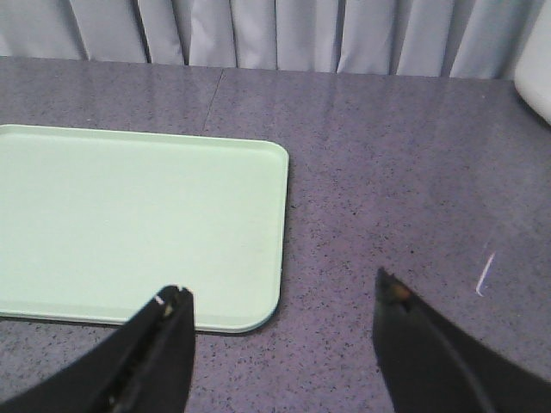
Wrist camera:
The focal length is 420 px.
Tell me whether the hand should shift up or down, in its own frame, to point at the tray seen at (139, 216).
down
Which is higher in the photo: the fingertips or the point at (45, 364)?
the fingertips
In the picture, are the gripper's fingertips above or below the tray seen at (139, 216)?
below
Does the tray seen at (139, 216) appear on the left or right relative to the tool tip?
left
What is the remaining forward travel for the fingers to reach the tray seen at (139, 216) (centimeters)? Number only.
29.0
